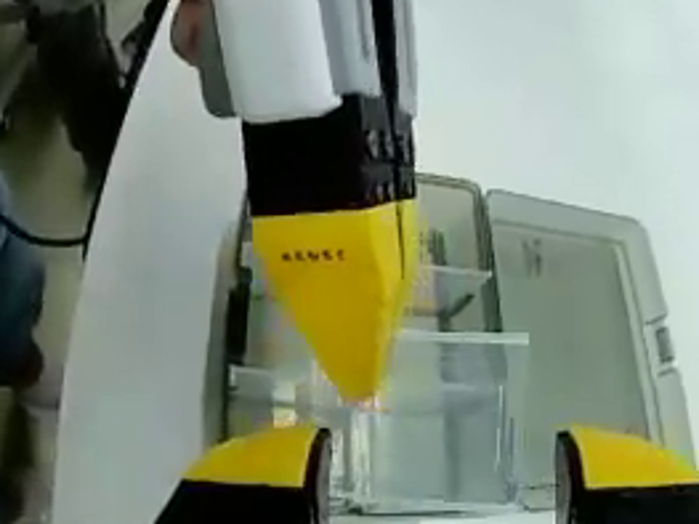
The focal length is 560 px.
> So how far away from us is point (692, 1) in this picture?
0.549 metres.
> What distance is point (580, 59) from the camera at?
0.425 metres.
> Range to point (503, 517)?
0.253 metres.
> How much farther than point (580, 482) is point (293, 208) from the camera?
0.021 metres.
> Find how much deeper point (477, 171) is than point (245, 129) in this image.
0.237 metres.
